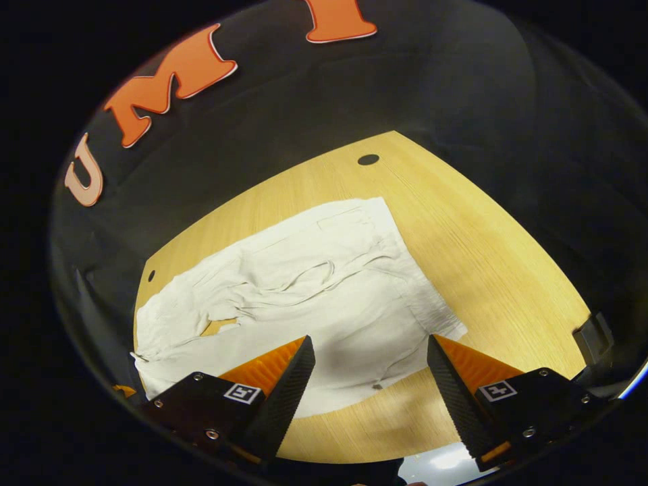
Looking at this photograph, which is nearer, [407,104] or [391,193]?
[391,193]

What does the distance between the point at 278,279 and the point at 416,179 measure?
0.334 metres

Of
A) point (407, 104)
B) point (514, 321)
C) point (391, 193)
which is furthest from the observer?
point (407, 104)

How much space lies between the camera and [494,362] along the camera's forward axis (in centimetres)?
7.2

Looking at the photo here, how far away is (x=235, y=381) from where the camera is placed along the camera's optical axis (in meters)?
0.082

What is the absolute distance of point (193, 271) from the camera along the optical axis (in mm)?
464

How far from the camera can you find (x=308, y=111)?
46.7cm

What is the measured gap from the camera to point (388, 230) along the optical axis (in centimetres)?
31.5

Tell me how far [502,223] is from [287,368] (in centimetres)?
34.8

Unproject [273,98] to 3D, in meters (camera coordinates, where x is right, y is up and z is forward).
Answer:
(-0.151, 0.402, 0.417)

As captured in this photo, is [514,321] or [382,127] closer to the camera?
[514,321]

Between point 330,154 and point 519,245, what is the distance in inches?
21.49

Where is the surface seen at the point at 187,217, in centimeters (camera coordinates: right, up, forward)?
(-46.5, 9.6, 61.7)

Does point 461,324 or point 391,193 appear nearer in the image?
point 461,324

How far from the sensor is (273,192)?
0.552m

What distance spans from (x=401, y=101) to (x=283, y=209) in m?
0.483

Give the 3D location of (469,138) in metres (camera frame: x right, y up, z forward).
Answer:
(0.446, 0.399, 0.504)

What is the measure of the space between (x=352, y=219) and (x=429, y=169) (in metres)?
0.217

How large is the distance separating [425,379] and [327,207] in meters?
0.350

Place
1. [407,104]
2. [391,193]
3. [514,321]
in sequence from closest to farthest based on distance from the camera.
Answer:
[514,321]
[391,193]
[407,104]

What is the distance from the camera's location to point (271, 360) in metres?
0.111

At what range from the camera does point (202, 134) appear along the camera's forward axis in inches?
17.21

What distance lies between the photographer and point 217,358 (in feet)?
0.895
